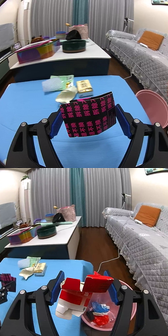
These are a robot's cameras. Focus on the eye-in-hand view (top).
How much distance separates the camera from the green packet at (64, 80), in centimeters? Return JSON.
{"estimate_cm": 36.3}

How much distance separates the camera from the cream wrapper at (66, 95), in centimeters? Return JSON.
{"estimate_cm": 26.8}

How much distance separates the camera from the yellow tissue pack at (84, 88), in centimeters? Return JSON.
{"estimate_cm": 29.2}

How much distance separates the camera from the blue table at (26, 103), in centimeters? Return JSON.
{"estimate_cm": 26.2}

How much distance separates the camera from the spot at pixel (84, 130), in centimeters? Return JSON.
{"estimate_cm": 9.1}

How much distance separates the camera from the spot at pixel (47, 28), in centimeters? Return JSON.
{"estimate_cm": 156.3}

